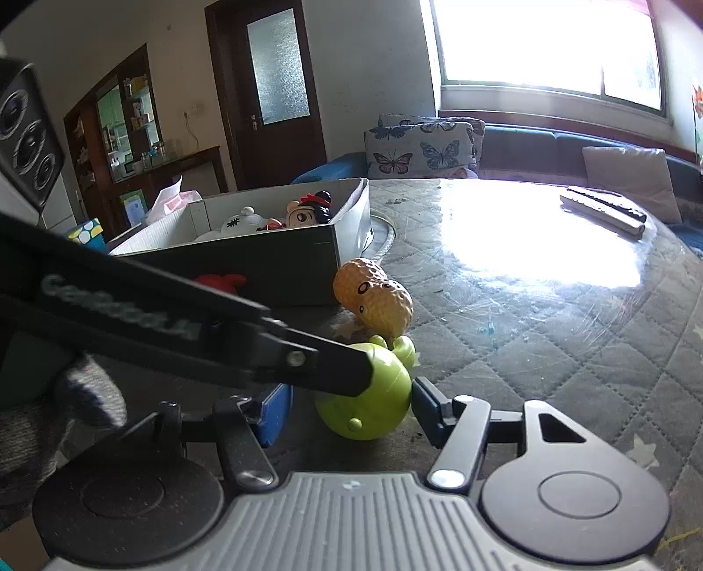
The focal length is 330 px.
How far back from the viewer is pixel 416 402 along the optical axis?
4.77 inches

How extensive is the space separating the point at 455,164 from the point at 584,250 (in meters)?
1.348

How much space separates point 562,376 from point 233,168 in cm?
270.2

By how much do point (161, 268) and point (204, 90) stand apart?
2640 millimetres

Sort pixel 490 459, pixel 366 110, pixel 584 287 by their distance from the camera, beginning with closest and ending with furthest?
1. pixel 490 459
2. pixel 584 287
3. pixel 366 110

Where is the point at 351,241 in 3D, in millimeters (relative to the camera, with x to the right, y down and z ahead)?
(2, -57, 281)

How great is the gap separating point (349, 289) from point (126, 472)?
0.607 ft

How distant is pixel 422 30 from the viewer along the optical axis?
139.0cm

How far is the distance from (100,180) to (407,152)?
161.50 inches

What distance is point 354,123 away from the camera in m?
1.875

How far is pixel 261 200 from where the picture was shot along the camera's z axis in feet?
1.351

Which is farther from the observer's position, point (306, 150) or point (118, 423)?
point (306, 150)

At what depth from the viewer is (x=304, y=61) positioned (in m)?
1.713

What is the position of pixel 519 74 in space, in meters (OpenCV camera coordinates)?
(1.295, -1.777, 1.772)

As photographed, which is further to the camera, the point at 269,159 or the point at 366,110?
the point at 269,159

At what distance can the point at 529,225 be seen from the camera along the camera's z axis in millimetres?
366

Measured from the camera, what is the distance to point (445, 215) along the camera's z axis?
42.1 centimetres

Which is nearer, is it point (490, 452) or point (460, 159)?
point (490, 452)

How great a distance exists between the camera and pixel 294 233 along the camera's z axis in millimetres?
236

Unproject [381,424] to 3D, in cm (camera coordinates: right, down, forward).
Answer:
(1.2, 4.6, 12.2)

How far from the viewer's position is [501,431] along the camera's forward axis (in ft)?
0.279

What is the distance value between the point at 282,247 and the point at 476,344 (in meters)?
0.158

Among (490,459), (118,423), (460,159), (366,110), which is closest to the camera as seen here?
(118,423)
